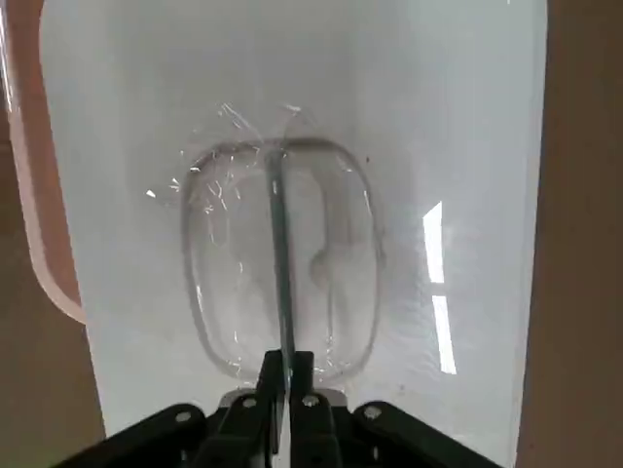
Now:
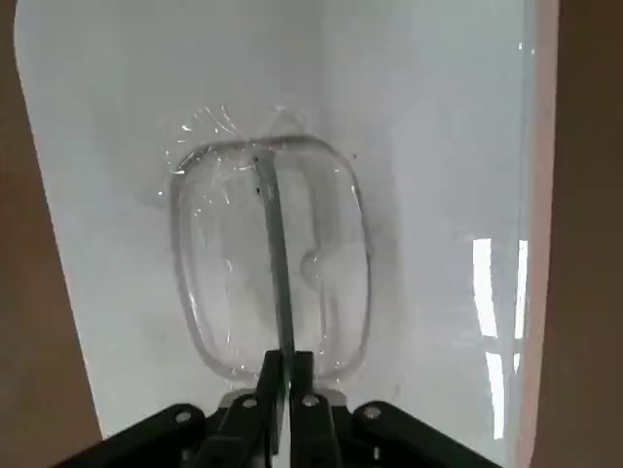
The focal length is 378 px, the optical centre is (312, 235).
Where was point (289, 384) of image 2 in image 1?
on the gripper
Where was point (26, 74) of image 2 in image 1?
out of view
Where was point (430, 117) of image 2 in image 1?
out of view
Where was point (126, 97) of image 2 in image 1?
out of view
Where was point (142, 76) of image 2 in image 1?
out of view
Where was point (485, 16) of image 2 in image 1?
out of view
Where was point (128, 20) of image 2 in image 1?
out of view
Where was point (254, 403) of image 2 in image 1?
on the gripper
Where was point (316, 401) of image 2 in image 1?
on the gripper
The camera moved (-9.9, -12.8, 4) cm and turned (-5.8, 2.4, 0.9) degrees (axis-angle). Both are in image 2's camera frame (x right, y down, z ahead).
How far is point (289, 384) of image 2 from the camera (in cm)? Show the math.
In image 1: it moves with the camera, so can't triangulate
Estimated depth ≈ 12.2 cm
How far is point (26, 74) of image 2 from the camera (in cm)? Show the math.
In image 1: out of view, so can't triangulate
Estimated depth ≈ 17.4 cm
